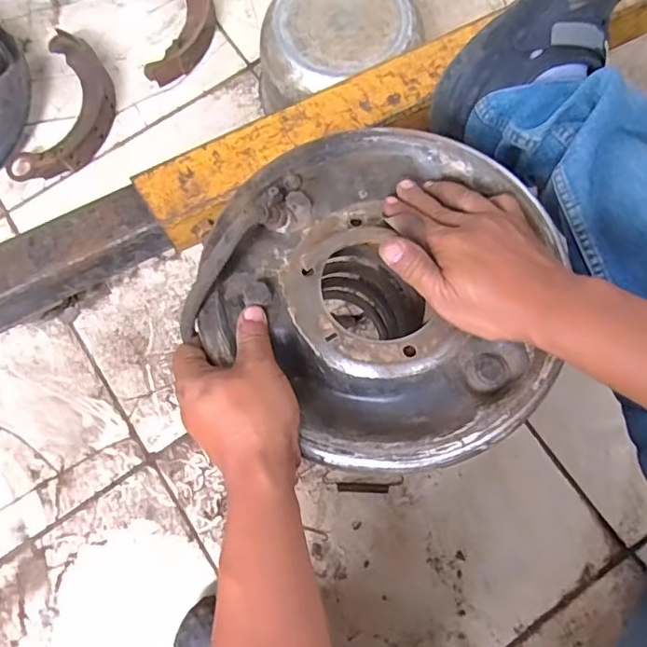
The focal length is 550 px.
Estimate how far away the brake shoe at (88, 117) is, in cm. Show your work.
Edge pixels: (69, 32), (17, 182)
Physical size across the line of sight ≈ 22.8 cm
Size in pixels = √((69 - 17)² + (182 - 32)²) = 159 px
Depth = focal length · physical size / size in pixels = 550 · 22.8 / 159 = 78.9 cm
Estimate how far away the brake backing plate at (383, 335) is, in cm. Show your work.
Edge pixels: (198, 262), (567, 260)
Physical size across the line of sight ≈ 26.9 cm
Size in pixels = √((567 - 198)² + (262 - 260)²) = 369 px
Depth = focal length · physical size / size in pixels = 550 · 26.9 / 369 = 40.1 cm
